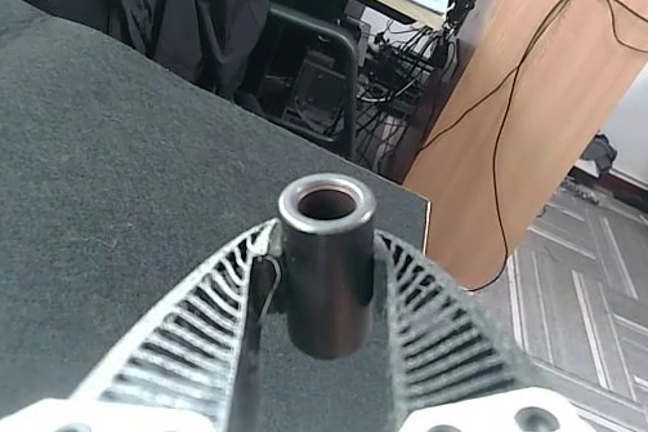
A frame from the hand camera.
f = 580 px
Operator: how wide would u say the dark sleeve is
(Unit: mm) No need to be exact. Digits only.
Robot: 19
Operator: how far apart the dark sleeve seen at (326, 268) and the wooden cabinet seen at (555, 59)
(Unit: mm) No need to be exact. Digits only.
Robot: 1349
Operator: The wooden cabinet is how far from the camera? (Unit: mm) No need to be exact. Digits only.
Robot: 1362
Operator: What's the depth of the dark sleeve in this frame? (Unit: mm) No need to be exact. Digits only.
Robot: 115
Operator: Looking at this picture, how long is the dark sleeve? (Unit: mm) No need to be exact. Digits only.
Robot: 43
